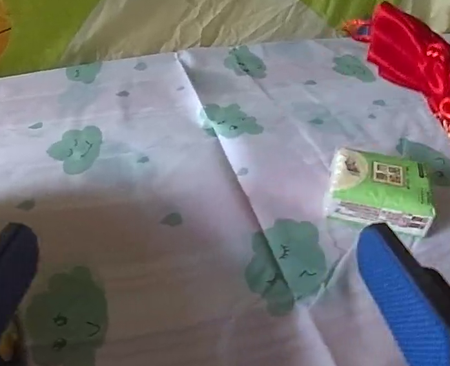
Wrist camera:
### Estimate the distance from the camera to pixel <63, 202>. I need it in cm. Digits only.
24.9

### what is distance of the green tissue pack at pixel <381, 190> to the camera
I need it in cm. Digits only.
22.1

### Does pixel <129, 53> appear deeper in the image than pixel <136, 343>?
Yes.

### pixel <163, 57> further from lens than pixel <144, 233>
Yes.

### Estimate, in the real 3D scene, the distance from the green tissue pack at pixel <381, 190> to pixel <129, 53>. I need it in cm. Digits only.
32.8

### Depth of pixel <98, 29> from the viewer? I need it in cm. Digits only.
39.3

